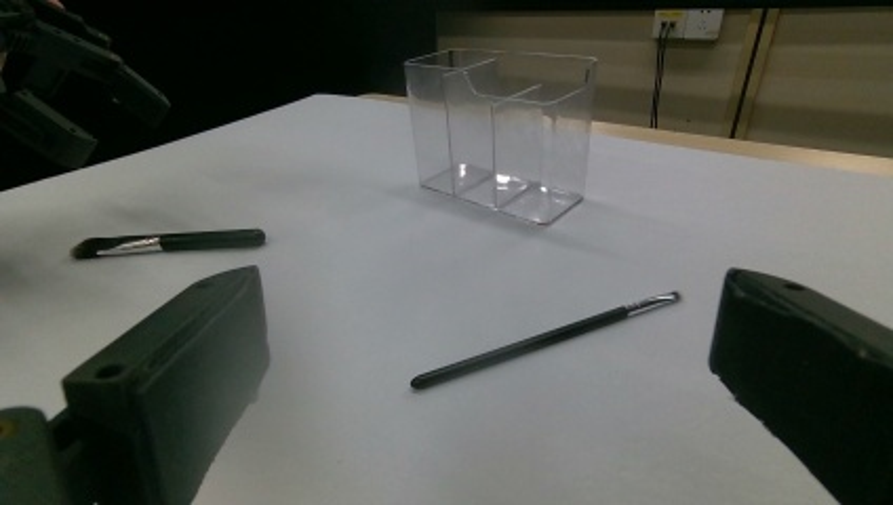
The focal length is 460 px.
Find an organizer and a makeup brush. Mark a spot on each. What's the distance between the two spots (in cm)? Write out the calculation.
Organizer: pixel (500, 102), depth ≈ 29.0 cm
Makeup brush: pixel (228, 238), depth ≈ 32.0 cm
Difference in the image plane ≈ 20.6 cm
Depth difference = 32.0 - 29.0 = 3.0 cm
Total distance = sqrt(difference in the image plane^2 + depth difference^2) = sqrt(20.6^2 + 3.0^2) = 20.8 cm
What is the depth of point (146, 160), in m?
0.504
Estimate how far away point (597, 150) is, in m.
0.424
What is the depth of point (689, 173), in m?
0.366
